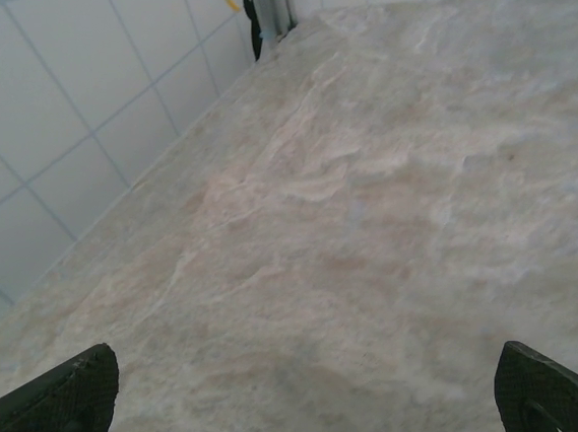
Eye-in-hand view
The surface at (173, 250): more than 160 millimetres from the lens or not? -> Yes
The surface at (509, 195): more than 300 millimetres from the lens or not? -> No
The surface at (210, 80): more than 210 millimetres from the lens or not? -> Yes
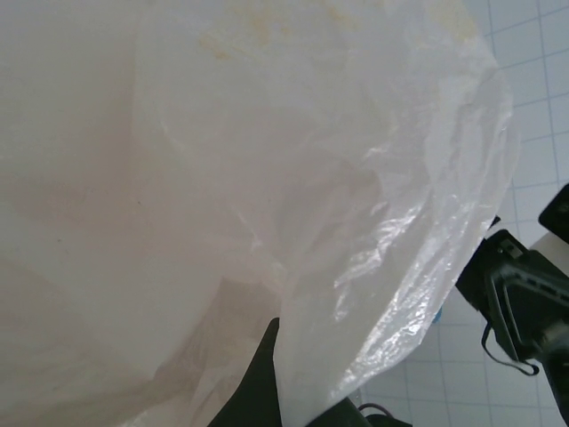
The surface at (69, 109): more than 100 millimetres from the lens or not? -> Yes
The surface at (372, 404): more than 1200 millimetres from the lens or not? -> No
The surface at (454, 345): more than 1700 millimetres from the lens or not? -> No
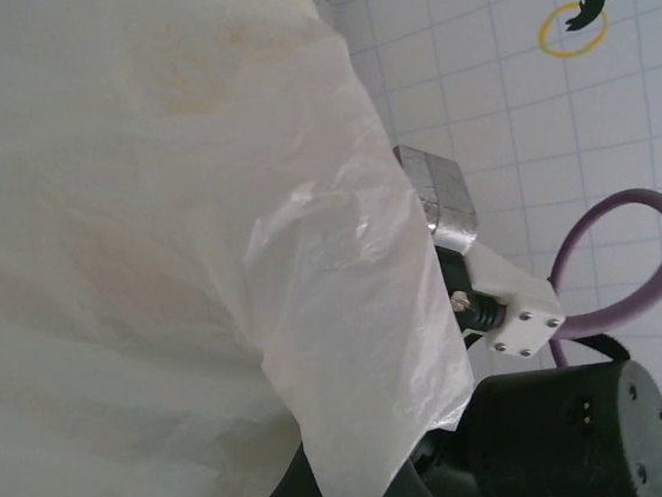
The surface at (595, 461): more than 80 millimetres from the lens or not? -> Yes
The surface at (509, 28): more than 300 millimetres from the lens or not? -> Yes
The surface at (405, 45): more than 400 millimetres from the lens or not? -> Yes
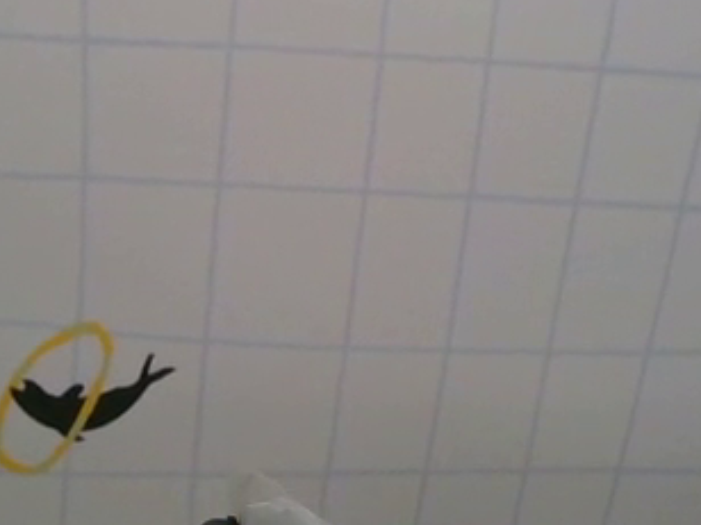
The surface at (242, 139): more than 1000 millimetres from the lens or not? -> No
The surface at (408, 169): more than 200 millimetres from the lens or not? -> Yes
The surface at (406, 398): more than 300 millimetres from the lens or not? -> Yes
